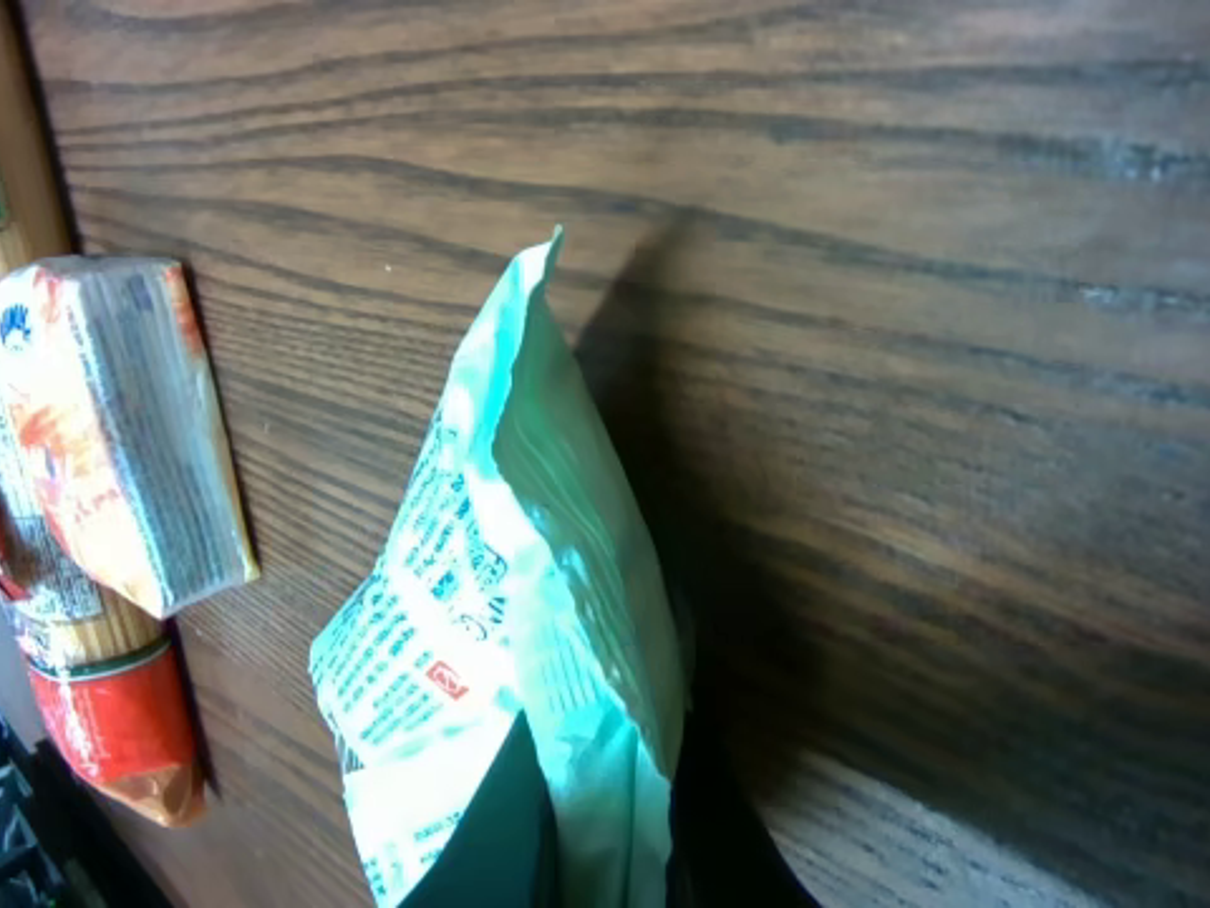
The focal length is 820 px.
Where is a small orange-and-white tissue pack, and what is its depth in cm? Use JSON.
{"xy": [107, 382], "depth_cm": 16.2}
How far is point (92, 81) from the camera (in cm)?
17.7
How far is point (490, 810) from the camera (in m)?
0.068
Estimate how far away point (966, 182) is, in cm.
6.8
